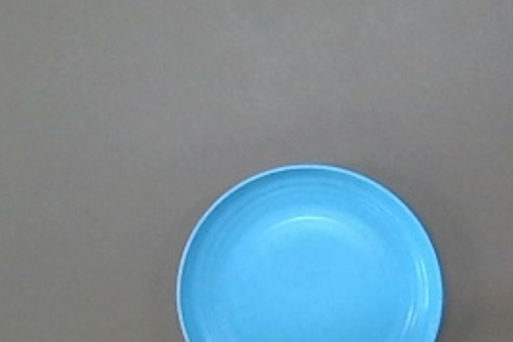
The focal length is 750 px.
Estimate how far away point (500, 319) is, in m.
0.58
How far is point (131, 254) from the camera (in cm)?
57.9
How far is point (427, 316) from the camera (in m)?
0.56
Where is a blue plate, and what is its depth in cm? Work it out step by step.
Location: (310, 294)
Edges: (175, 295), (442, 295)
Span in the image = 442 − 175 = 267 px
True span ≈ 20.0 cm
Depth = focal length × true span ÷ span in the image = 750 × 20.0 ÷ 267 = 56.2 cm
